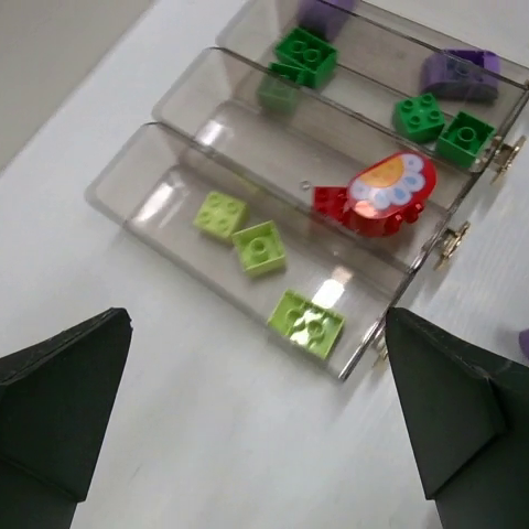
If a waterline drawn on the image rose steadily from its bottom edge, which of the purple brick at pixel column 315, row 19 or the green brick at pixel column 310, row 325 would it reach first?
The green brick
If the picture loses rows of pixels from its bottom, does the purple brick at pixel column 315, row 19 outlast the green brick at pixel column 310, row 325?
Yes
